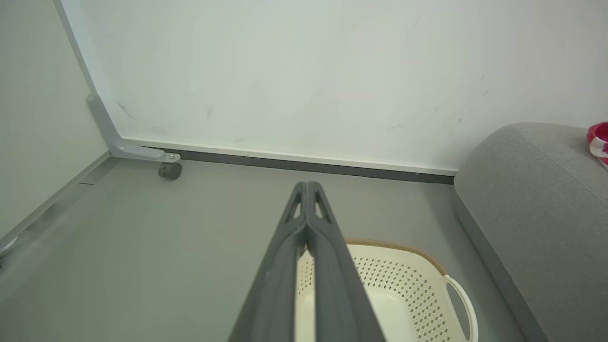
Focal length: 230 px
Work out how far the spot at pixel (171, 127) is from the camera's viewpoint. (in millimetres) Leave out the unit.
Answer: 715
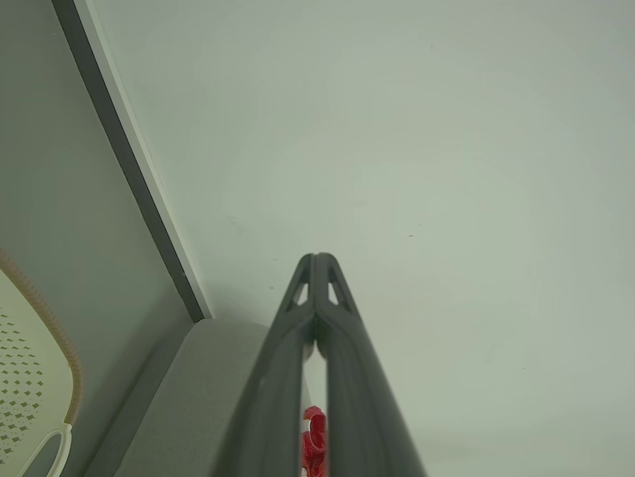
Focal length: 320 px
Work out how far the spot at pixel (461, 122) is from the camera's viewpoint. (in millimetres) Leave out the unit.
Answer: 579
